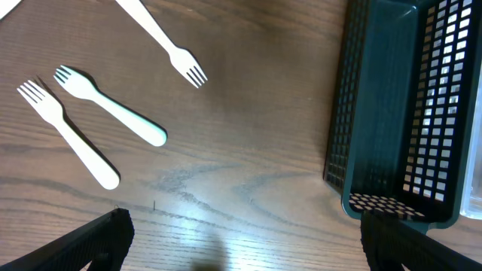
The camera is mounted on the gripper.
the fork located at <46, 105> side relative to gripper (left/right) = Left
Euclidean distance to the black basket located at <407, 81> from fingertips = 349 millimetres
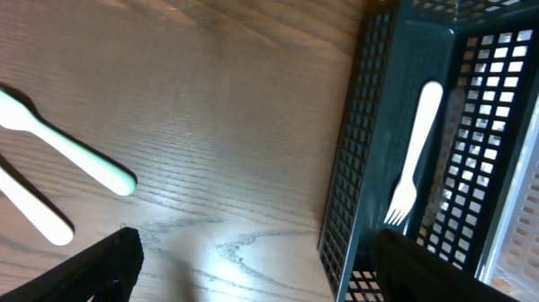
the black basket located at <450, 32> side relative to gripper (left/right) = Right
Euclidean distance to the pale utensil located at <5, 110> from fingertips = 271 millimetres
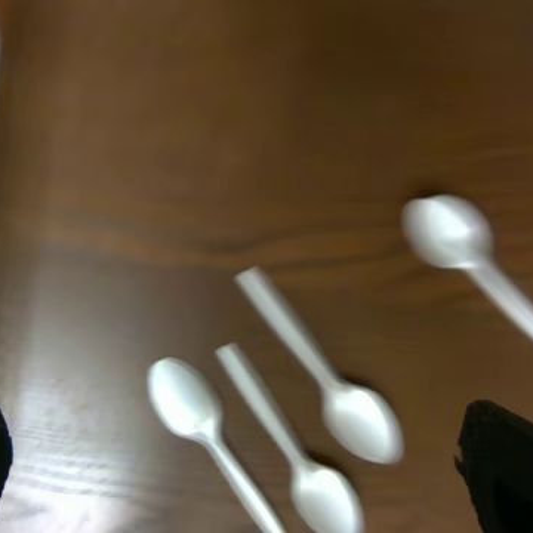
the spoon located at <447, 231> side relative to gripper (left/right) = Right
